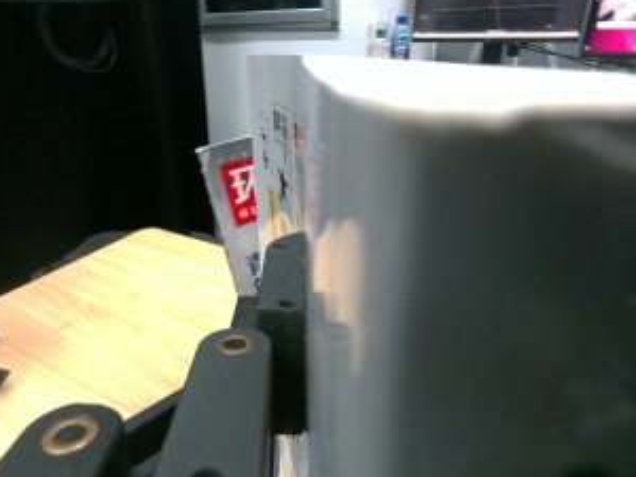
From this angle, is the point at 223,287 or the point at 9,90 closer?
the point at 223,287

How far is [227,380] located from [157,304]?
1.974 ft

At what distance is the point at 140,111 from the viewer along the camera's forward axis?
1.768 metres

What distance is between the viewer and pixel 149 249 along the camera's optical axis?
0.787 metres

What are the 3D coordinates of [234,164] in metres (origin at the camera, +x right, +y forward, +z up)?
(-0.064, 0.347, 0.056)

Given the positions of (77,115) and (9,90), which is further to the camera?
(77,115)

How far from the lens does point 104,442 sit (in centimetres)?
6.1

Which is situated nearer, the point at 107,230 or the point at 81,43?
the point at 81,43

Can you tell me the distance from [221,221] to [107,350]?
308 mm

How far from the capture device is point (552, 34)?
1.632m

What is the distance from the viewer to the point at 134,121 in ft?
5.929

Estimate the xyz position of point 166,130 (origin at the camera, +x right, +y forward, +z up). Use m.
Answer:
(-0.574, 1.721, 0.409)

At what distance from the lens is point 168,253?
2.526 ft

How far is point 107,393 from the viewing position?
48.2 centimetres

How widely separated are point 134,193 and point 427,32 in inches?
53.69

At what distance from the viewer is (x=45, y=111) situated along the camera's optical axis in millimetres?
1509

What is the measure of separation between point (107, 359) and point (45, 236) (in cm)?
138.2
